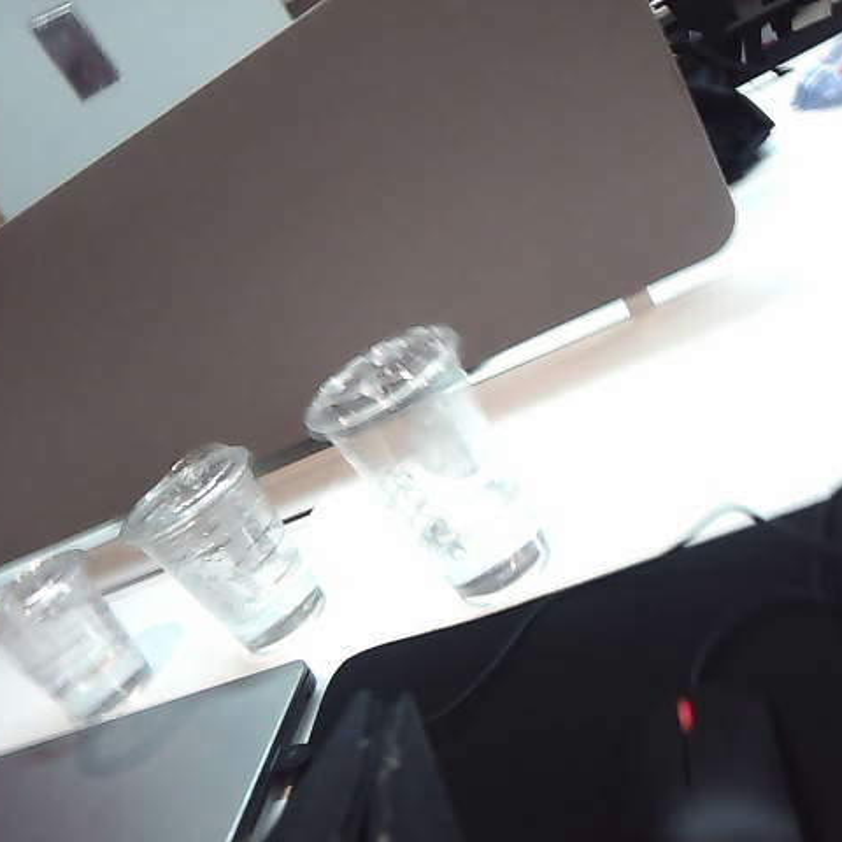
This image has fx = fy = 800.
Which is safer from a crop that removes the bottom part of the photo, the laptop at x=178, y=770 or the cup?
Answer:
the cup
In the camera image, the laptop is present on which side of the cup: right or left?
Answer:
left
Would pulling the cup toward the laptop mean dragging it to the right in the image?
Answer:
no
